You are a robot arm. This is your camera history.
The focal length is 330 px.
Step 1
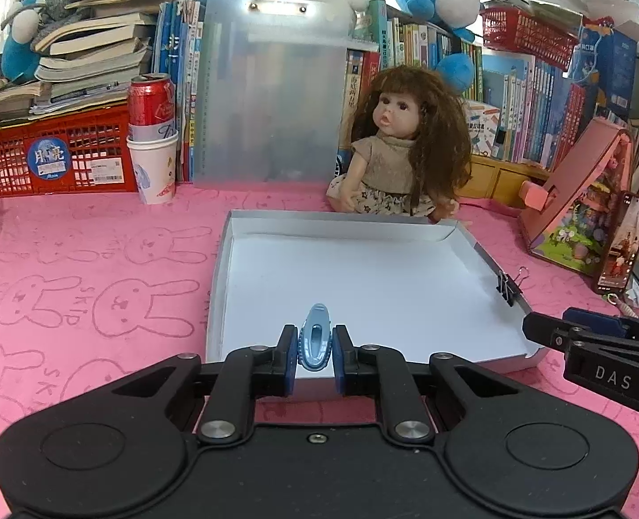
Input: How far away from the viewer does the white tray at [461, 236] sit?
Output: Roughly 16.4 in from the viewpoint.
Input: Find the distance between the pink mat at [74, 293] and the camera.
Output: Close to 10.6 in.
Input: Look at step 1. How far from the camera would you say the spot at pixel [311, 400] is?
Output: Roughly 8.8 in from the viewpoint.
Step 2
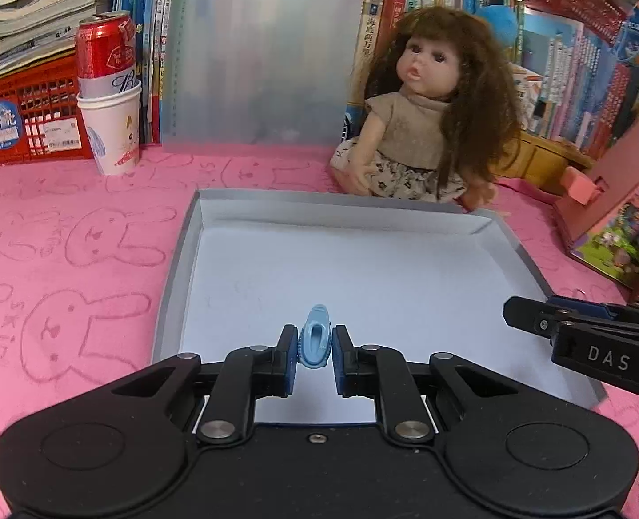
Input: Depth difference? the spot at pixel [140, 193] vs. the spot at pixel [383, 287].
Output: Looks like 1.8 in.
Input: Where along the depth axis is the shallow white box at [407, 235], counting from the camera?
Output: The shallow white box at [407, 235] sits about 12.2 in away.
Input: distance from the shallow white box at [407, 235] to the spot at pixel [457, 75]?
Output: It comes to 6.8 in.
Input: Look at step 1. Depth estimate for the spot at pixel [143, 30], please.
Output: Roughly 13.6 in from the viewpoint.
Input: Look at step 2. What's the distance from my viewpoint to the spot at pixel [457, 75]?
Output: Roughly 10.7 in.
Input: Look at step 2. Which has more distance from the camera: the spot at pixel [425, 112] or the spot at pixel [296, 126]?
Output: Looks like the spot at pixel [296, 126].
